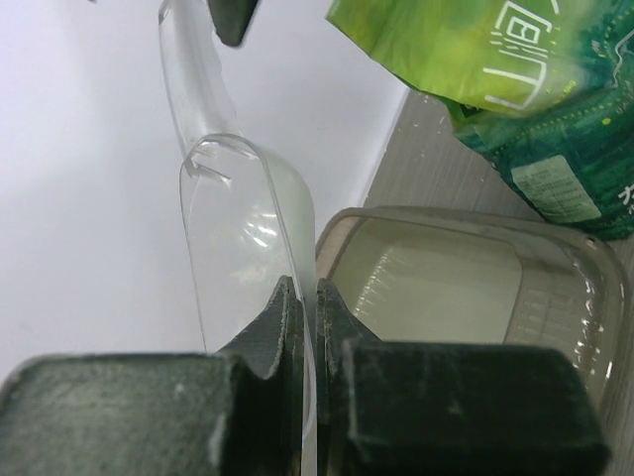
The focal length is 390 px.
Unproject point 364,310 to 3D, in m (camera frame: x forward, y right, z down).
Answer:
(0.561, 0.066, 0.102)

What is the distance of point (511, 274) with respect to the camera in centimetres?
40.6

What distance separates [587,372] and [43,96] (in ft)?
2.068

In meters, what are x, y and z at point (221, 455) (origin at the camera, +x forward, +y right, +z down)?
(0.032, -0.008, 0.018)

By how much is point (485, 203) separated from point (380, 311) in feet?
0.643

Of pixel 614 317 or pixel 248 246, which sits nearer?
pixel 248 246

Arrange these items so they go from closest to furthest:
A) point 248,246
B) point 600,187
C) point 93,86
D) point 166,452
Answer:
point 166,452 → point 248,246 → point 600,187 → point 93,86

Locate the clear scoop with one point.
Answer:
(249, 228)

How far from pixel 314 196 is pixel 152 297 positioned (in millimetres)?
310

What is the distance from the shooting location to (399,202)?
60.8cm

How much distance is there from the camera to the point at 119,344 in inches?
21.58

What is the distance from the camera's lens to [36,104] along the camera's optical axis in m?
0.480

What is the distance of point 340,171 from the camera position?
707 mm

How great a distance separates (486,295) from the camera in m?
0.419

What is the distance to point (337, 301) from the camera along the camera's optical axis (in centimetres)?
11.5

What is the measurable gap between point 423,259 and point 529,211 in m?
0.141

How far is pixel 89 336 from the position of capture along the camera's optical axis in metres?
0.529

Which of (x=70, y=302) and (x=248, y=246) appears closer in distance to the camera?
(x=248, y=246)
